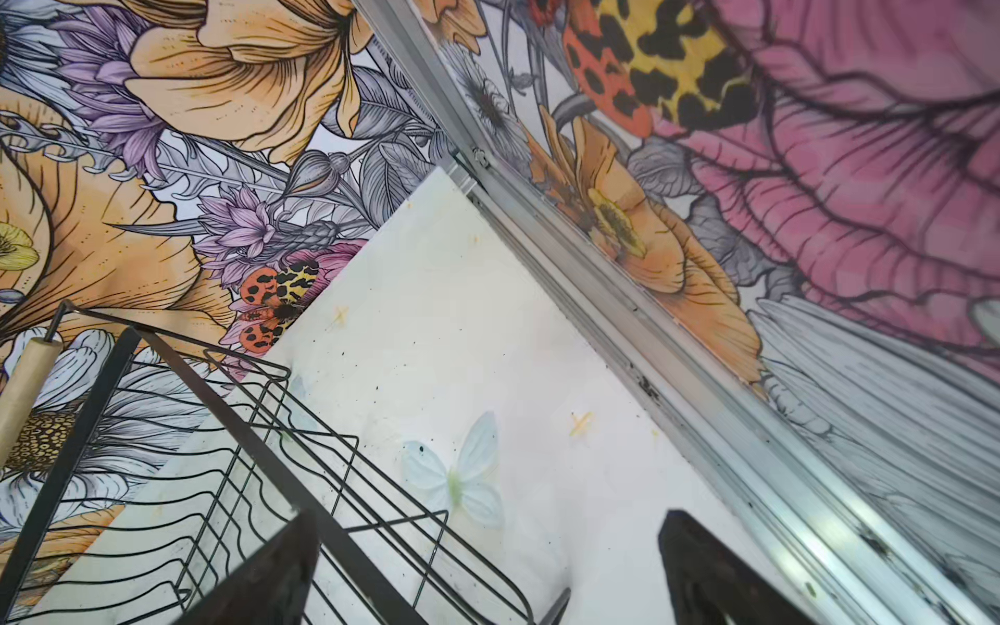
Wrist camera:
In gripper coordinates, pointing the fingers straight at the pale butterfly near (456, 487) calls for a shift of 27 mm left and 168 mm down.
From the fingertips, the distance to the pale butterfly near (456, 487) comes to 232 mm.
